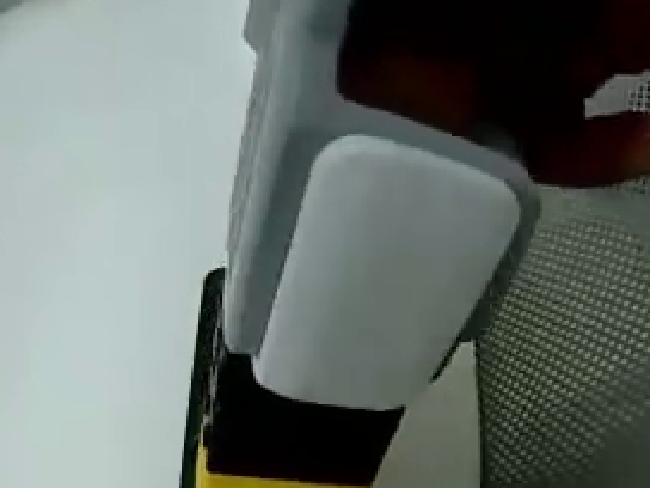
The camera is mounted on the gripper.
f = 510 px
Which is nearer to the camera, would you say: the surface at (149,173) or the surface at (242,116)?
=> The surface at (149,173)
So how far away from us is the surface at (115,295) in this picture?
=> 17.6 cm
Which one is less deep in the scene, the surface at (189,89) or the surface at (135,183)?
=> The surface at (135,183)
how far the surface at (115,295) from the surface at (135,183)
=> 6.7 cm
